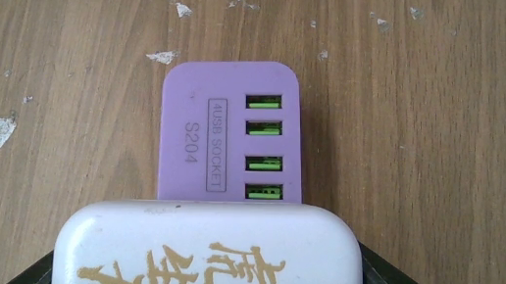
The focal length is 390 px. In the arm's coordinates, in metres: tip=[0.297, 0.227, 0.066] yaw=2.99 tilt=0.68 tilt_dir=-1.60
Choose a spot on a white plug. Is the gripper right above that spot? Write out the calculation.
White plug: pixel (207, 271)
Spot straight below the gripper: (205, 262)
Error right in the picture ≈ 0.004 m
Error up in the picture ≈ 0.003 m
Picture right, in the arm's axes = (cos(yaw), sin(yaw)) = (cos(2.99), sin(2.99)) = (-0.989, 0.151)
Picture up, in the arm's axes = (-sin(yaw), cos(yaw)) = (-0.151, -0.989)
Move = error right · picture right + error up · picture up = 0.004 · (-0.989, 0.151) + 0.003 · (-0.151, -0.989) = (-0.004, -0.002) m
New position = tip + move = (0.297, 0.227) + (-0.004, -0.002) = (0.293, 0.225) m
Distance to move = √((-0.004)² + (-0.002)²) = 0.004 m
Lined up (within 0.02 m)? 0.004 < 0.02, so yes
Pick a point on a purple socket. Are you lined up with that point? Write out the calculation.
Purple socket: pixel (229, 139)
Spot straight below the gripper: (205, 262)
Error right in the picture ≈ 0.005 m
Error up in the picture ≈ 0.037 m
Picture right, in the arm's axes = (cos(yaw), sin(yaw)) = (cos(2.99), sin(2.99)) = (-0.989, 0.151)
Picture up, in the arm's axes = (-sin(yaw), cos(yaw)) = (-0.151, -0.989)
Move = error right · picture right + error up · picture up = 0.005 · (-0.989, 0.151) + 0.037 · (-0.151, -0.989) = (-0.011, -0.036) m
New position = tip + move = (0.297, 0.227) + (-0.011, -0.036) = (0.286, 0.191) m
Distance to move = √((-0.011)² + (-0.036)²) = 0.038 m
Lined up (within 0.02 m)? 0.038 ≥ 0.02, so no
